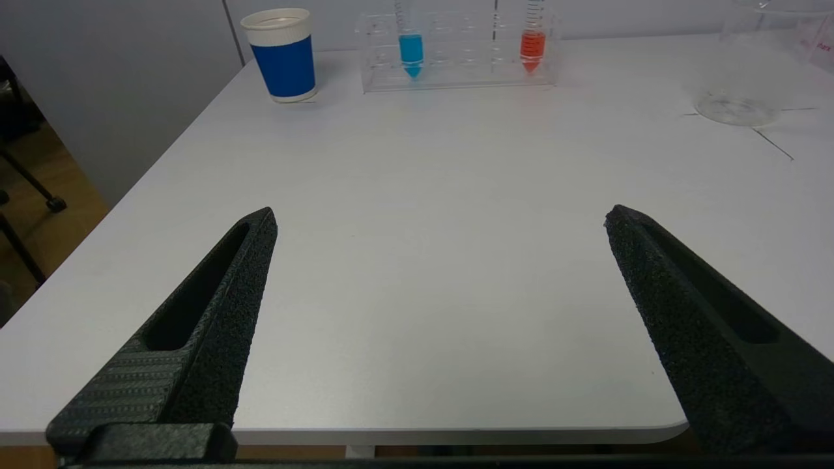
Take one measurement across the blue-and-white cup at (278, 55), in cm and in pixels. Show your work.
Physical size ≈ 6.6 cm
Edges: (255, 58), (312, 53)
Size in the image = √((312 - 255)² + (58 - 53)²) = 57 px
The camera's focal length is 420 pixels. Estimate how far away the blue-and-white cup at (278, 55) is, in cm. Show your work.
Depth = focal length · physical size / size in the image = 420 · 6.6 / 57 = 48.6 cm
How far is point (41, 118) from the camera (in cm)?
243.0
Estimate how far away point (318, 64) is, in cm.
63.5
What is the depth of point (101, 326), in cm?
27.0
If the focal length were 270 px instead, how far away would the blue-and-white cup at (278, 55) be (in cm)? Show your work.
Depth = focal length · physical size / size in the image = 270 · 6.6 / 57 = 31.3 cm
